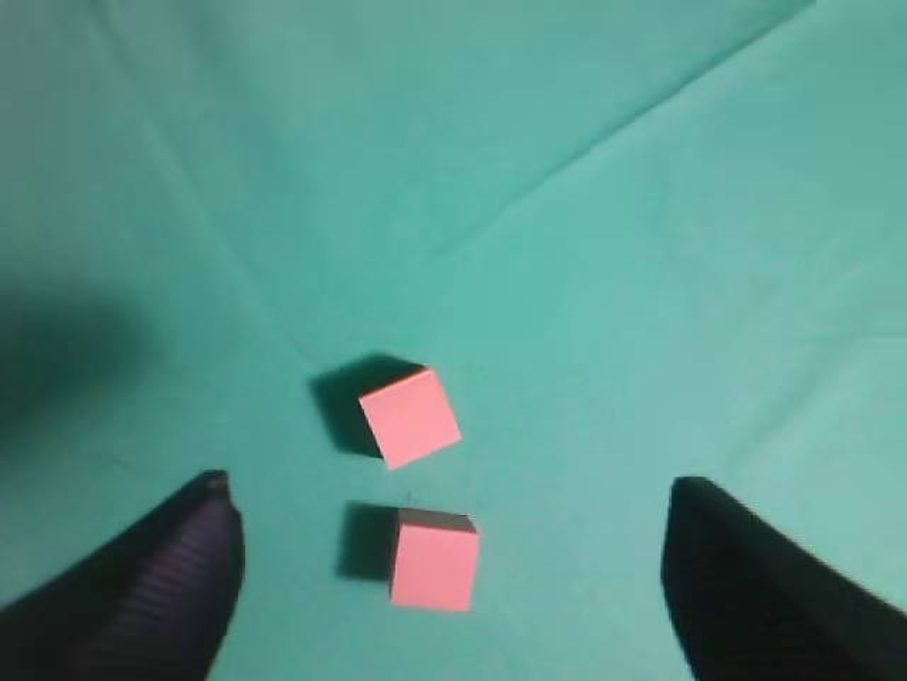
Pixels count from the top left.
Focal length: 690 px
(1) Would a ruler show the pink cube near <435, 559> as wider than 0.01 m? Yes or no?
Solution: Yes.
